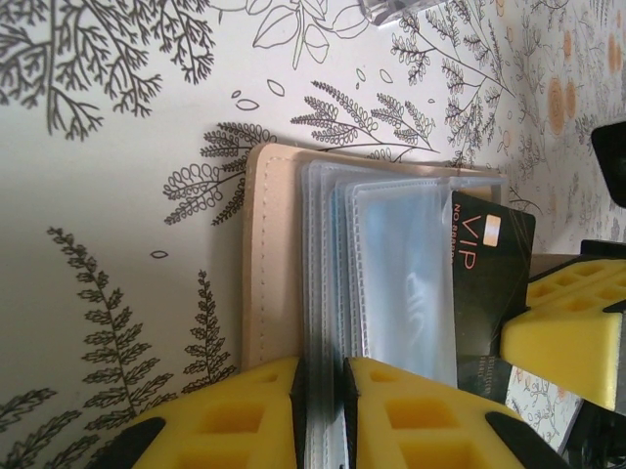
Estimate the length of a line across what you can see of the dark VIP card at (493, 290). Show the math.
True span ≈ 6.0 cm
Endpoints: (493, 203), (493, 355)
Apparent span = 355 - 203 = 152 px
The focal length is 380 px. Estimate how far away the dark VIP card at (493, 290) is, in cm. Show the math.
Depth = focal length · true span / apparent span = 380 · 6.0 / 152 = 15.0 cm
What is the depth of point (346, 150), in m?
0.113
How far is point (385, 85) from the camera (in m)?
0.125
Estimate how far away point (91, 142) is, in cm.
6.7
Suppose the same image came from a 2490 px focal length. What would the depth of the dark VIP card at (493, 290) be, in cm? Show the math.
Depth = focal length · true span / apparent span = 2490 · 6.0 / 152 = 98.3 cm
